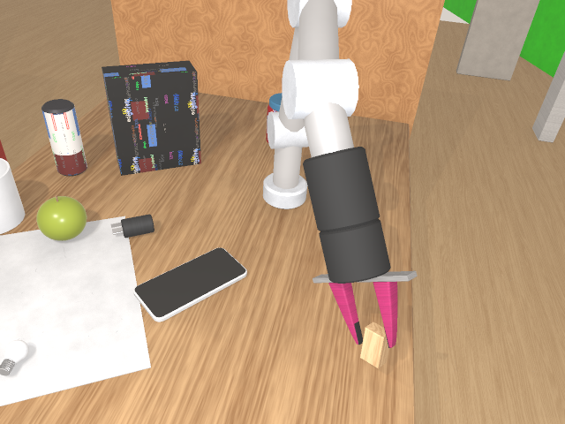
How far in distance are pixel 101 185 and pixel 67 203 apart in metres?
0.159

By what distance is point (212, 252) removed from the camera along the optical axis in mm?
729

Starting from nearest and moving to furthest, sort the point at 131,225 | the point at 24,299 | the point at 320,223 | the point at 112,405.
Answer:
the point at 320,223, the point at 112,405, the point at 24,299, the point at 131,225

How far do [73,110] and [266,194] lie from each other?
1.206ft

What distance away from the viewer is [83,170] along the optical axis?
2.922 ft

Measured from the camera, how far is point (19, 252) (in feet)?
2.341

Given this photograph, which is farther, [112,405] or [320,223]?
[112,405]

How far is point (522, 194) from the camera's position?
84.46 inches

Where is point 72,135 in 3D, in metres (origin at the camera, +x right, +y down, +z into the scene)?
(-0.373, -0.136, 0.841)

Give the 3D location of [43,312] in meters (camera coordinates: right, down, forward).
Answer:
(-0.317, 0.133, 0.626)

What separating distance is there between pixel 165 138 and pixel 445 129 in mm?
2104

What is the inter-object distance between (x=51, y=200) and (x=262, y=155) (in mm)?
425

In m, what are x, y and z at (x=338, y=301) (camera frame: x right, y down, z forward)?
(0.063, 0.101, 0.534)

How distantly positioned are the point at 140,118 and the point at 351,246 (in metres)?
0.529

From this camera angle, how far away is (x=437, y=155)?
7.819 feet

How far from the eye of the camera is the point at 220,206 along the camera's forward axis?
84.1 centimetres

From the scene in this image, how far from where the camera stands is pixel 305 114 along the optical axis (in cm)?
49.0

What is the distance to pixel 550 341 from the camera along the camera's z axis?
147.7cm

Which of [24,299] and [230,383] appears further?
[24,299]

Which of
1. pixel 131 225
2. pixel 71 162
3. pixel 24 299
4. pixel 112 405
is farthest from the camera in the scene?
pixel 71 162

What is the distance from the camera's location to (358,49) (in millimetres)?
1081

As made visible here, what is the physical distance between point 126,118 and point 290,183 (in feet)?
1.025

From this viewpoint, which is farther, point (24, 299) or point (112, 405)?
point (24, 299)
